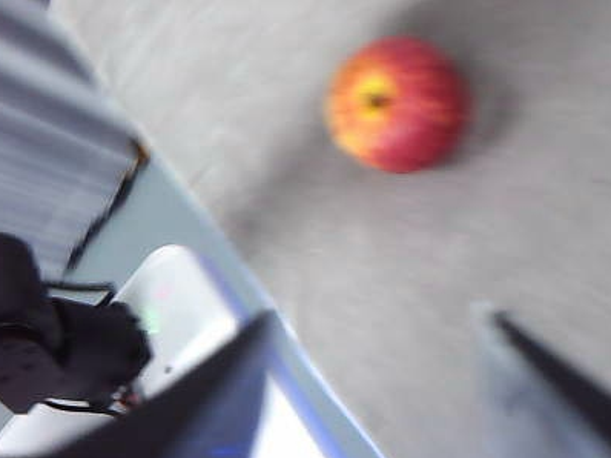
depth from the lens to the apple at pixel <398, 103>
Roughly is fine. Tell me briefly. Looks like 354 mm.
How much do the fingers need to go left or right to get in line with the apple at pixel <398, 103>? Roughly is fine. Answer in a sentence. It's 8 mm to the right.
